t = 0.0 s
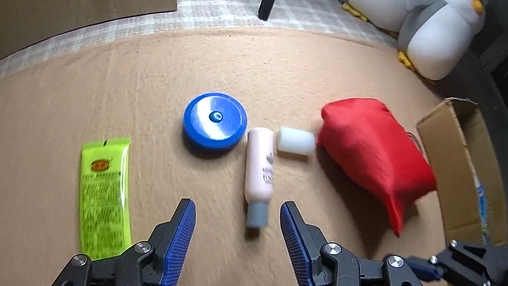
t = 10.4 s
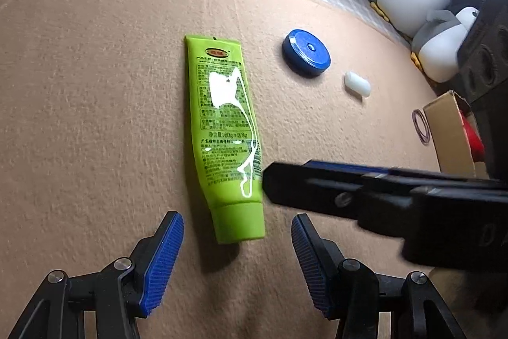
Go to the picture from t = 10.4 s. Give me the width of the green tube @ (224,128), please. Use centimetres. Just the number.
4.2
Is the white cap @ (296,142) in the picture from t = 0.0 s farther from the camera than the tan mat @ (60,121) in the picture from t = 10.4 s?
yes
